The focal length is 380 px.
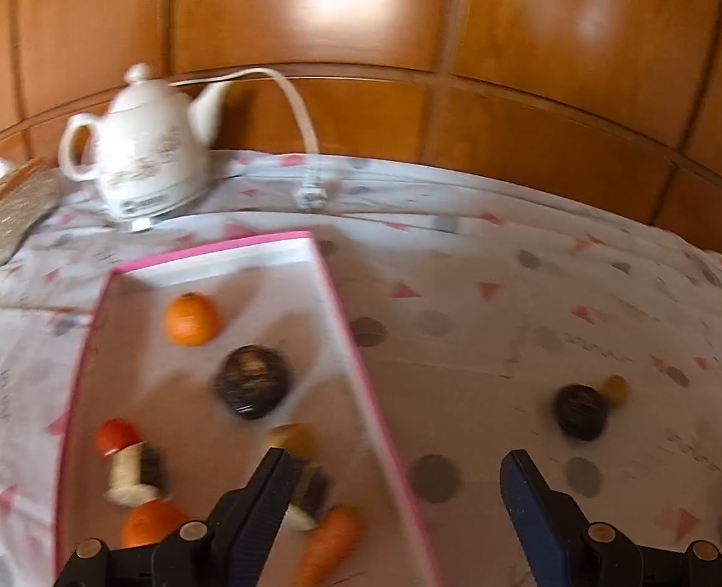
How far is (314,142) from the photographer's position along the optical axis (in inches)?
15.37

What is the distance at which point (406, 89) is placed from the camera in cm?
44.7

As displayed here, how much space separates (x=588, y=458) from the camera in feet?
0.668

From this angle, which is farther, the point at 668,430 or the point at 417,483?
the point at 668,430

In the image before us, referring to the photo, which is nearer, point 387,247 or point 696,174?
point 387,247

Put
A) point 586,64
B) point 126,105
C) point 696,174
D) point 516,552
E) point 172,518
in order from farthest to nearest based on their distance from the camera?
1. point 696,174
2. point 586,64
3. point 126,105
4. point 516,552
5. point 172,518

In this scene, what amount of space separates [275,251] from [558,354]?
10.05 inches

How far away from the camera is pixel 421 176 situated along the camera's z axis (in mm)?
491

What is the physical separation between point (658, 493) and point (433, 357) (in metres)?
0.197

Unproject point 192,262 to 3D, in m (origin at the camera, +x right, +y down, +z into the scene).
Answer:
(-0.146, -0.031, 0.312)

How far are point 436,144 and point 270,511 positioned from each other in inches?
19.44

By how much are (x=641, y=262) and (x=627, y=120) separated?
21.2 centimetres

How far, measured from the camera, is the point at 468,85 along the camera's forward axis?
0.435 m

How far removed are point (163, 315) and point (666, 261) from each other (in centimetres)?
64.0

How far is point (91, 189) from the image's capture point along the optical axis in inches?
19.47

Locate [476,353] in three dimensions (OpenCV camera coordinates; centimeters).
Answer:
(8.6, 4.4, 27.5)

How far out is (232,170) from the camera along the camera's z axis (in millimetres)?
496

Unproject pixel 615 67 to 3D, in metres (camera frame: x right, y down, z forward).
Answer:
(0.323, -0.323, 0.365)

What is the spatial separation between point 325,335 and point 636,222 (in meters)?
0.527

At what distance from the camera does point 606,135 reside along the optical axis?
0.429 metres

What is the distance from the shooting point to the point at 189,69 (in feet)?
1.447

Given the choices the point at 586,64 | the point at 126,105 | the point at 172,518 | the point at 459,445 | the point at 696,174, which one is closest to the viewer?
the point at 172,518

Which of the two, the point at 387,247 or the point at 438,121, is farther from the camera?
the point at 438,121
